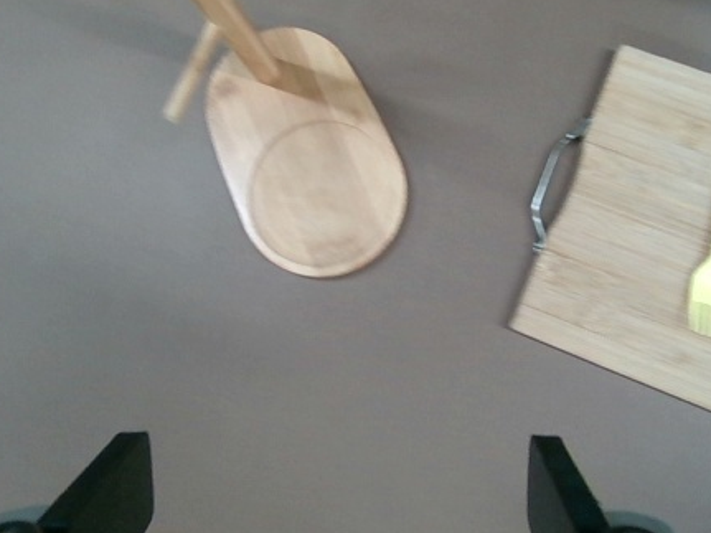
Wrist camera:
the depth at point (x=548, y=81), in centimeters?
50.4cm
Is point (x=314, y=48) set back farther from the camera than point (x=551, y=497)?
Yes
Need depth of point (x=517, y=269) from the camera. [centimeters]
49.6cm
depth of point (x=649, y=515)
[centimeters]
46.7cm
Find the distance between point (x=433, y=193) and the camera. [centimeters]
51.2cm
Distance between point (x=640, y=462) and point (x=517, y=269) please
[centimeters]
16.8cm
